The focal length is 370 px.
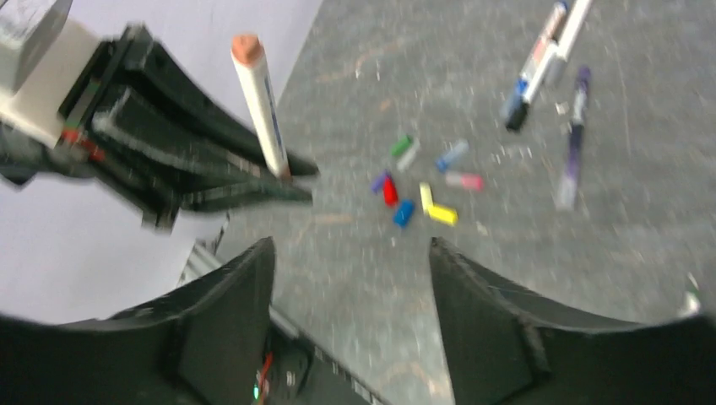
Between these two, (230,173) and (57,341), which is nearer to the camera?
(57,341)

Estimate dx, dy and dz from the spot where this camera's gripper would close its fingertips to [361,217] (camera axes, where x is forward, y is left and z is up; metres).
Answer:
(0.335, -0.009, -0.001)

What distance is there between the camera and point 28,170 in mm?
207

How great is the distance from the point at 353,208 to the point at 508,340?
0.429m

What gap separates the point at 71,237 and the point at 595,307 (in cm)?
72.6

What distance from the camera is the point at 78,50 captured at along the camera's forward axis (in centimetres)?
16.7

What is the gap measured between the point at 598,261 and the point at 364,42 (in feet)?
1.506

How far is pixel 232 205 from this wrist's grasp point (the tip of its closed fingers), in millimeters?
122

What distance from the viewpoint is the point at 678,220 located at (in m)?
0.280

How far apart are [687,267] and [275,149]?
0.309m

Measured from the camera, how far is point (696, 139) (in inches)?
11.30

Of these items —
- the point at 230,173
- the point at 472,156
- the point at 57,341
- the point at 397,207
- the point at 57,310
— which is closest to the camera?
the point at 57,341

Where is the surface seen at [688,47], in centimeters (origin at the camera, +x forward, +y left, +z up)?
(30.8, -28.2, 13.3)

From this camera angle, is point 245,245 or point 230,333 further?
point 245,245

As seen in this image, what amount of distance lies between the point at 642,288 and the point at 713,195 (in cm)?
8.5

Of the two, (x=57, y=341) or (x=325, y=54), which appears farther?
(x=325, y=54)

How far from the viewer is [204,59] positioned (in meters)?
0.664

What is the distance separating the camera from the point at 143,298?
2.297ft

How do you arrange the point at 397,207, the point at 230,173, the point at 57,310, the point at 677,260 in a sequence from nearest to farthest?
the point at 230,173 → the point at 677,260 → the point at 397,207 → the point at 57,310

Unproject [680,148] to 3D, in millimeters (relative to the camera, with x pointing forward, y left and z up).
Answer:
(292, -261, 45)

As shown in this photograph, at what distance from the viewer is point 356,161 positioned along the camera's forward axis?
52.1cm

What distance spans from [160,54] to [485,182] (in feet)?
1.045

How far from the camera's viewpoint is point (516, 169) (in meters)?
0.372

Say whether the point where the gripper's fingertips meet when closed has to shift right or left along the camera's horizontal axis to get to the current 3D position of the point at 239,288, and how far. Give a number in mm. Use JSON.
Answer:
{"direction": "left", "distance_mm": 31}

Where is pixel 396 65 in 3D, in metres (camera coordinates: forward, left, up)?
(0.525, -0.058, 0.199)

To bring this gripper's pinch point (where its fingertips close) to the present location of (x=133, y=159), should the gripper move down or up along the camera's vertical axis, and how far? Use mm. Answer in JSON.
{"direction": "up", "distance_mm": 39}

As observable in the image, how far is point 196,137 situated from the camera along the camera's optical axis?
0.644 ft
